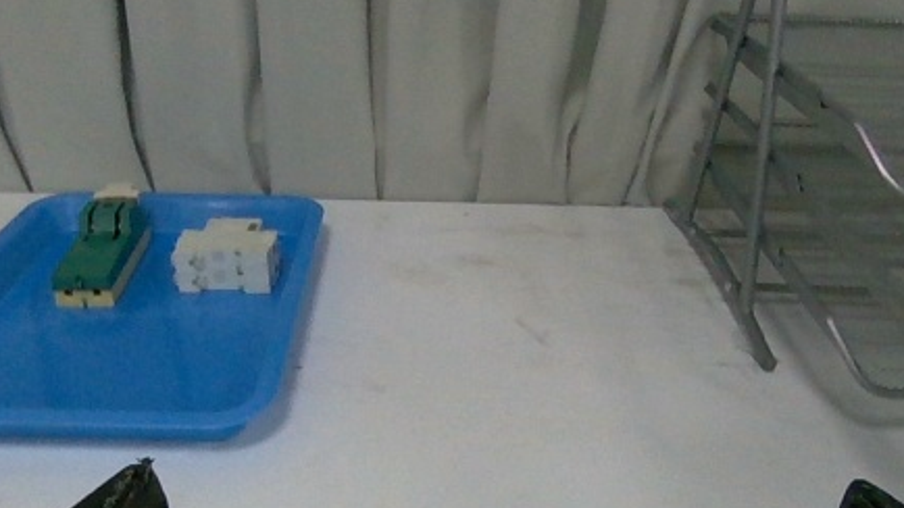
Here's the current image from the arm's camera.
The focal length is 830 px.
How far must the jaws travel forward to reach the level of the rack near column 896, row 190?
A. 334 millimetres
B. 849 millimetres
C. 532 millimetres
A
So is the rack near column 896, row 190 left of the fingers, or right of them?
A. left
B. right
B
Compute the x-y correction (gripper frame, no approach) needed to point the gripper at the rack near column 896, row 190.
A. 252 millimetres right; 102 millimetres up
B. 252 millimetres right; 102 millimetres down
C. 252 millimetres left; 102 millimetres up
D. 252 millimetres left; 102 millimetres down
B
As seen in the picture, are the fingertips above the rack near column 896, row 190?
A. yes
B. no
B
